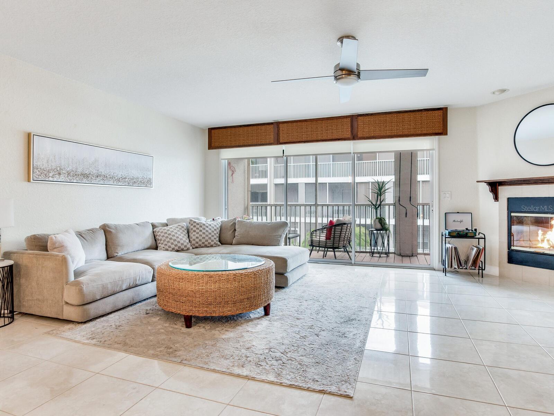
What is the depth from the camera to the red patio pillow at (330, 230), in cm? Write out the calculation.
Opposite edges: (332, 219), (326, 240)
Actual size parallel to the image plane ≈ 36.9 cm
Size in the image = √((332 − 326)² + (240 − 219)²) = 22 px
Focal length ≈ 330 px
Distance = focal length × actual size / size in the image = 330 × 36.9 / 22 = 553.5 cm
